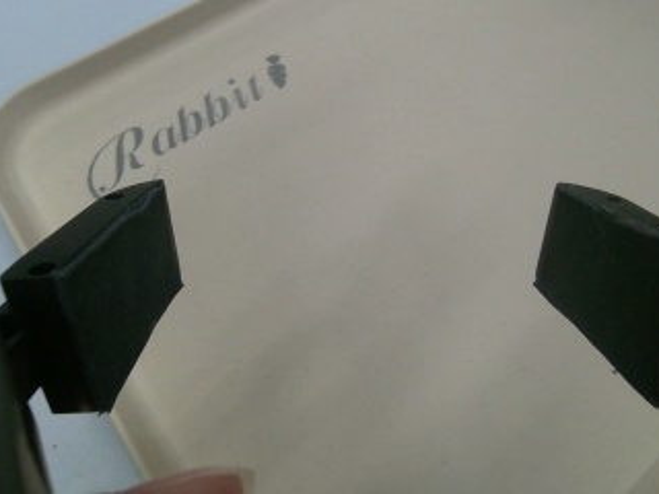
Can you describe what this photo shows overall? A pale cream tray with raised edges fills most of the view, with the word "Rabbit" and a small emblem printed in grey near one corner. Two dark gripper jaws reach in from the left and right sides, held open with nothing between them. A fingertip shows at the bottom edge, and a pale bluish surface is visible beyond the tray.
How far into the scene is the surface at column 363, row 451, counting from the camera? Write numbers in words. Six inches.
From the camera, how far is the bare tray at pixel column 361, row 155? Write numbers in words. Eight inches.
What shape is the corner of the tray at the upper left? Rounded
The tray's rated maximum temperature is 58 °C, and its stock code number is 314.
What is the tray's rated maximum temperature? The tray's rated maximum temperature is 58 °C.
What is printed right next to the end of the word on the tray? A small grey carrot-like emblem is next to the end of the word.
